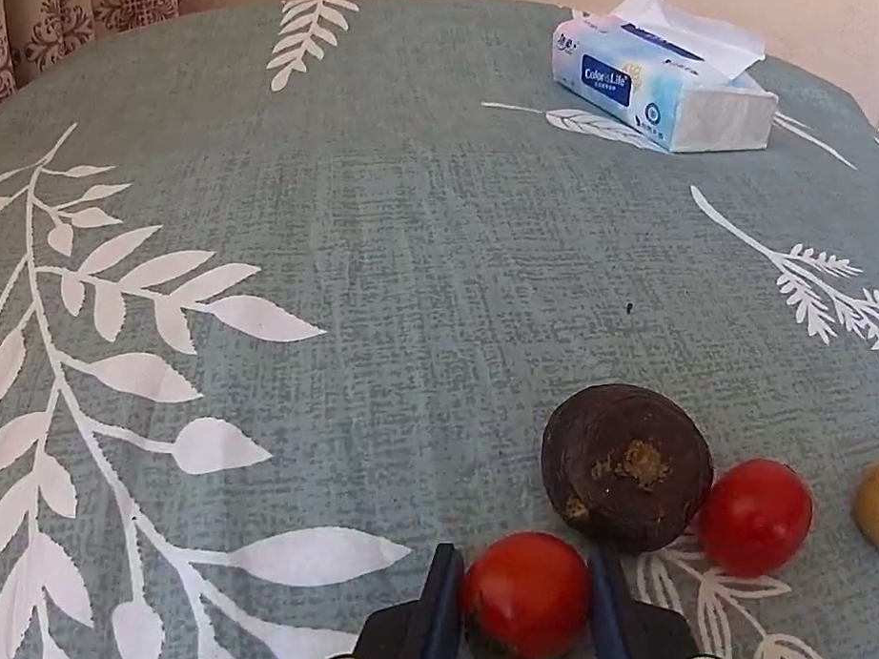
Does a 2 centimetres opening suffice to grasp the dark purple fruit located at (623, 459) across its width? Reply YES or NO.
NO
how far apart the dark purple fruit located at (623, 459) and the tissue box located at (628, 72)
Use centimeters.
26.5
